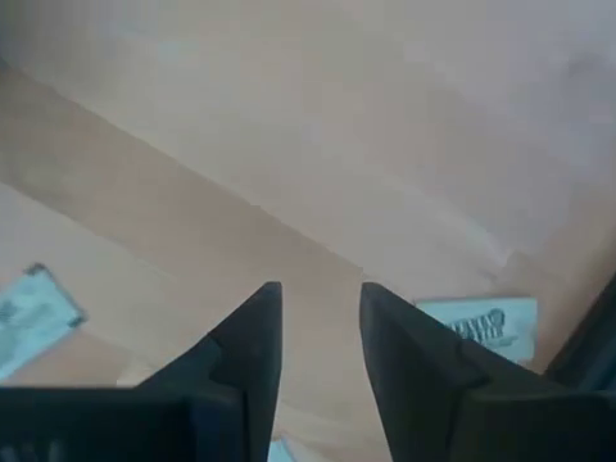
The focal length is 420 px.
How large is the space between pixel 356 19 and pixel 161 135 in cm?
10.1

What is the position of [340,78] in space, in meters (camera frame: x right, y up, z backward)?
(0.014, 0.068, -0.186)

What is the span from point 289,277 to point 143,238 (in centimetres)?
7.2

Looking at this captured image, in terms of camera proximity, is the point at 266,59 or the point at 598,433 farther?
the point at 266,59

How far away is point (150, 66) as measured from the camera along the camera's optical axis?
176mm

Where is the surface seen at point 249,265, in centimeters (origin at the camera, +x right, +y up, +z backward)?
(-2.8, -1.6, -19.7)

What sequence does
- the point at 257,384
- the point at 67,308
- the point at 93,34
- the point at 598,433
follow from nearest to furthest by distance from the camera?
the point at 598,433 < the point at 257,384 < the point at 93,34 < the point at 67,308

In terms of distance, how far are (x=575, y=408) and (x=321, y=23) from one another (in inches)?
7.03

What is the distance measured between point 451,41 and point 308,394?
7.18 inches

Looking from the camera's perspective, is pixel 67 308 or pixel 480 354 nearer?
pixel 480 354

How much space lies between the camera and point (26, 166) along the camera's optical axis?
0.584 ft

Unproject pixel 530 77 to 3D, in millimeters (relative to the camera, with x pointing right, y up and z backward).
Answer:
(102, 70, -195)

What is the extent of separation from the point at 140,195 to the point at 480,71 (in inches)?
6.53

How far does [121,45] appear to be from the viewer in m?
0.173

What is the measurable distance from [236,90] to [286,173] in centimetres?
4.3

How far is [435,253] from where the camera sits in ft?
0.676

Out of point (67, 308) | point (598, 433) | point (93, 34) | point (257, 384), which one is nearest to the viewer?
point (598, 433)

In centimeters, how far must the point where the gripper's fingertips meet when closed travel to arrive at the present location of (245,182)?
9.5

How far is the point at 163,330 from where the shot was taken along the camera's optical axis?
0.199 metres

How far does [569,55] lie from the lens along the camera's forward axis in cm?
19.5

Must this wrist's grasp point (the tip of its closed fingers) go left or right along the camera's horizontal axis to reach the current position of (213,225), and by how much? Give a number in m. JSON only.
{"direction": "left", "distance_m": 0.047}

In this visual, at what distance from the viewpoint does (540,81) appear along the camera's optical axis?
0.644 ft

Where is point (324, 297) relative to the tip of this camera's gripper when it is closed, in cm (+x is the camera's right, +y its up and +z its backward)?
(0.5, -1.5, -9.4)

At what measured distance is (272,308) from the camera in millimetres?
86

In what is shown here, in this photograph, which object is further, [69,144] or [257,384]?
[69,144]

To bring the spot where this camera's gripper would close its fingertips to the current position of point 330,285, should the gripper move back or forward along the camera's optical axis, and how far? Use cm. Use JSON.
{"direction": "forward", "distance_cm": 9.4}

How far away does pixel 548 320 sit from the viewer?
219 mm
